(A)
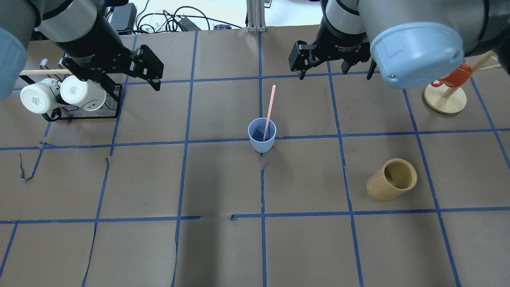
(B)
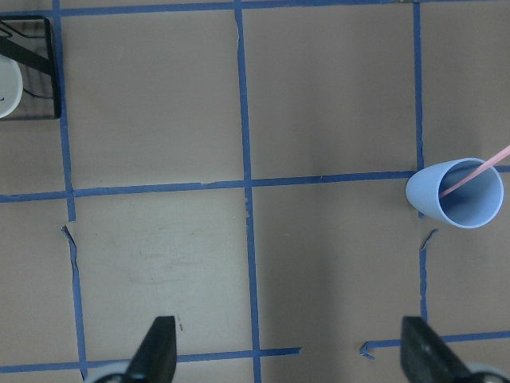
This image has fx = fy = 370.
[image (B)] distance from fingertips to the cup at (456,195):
41.7cm
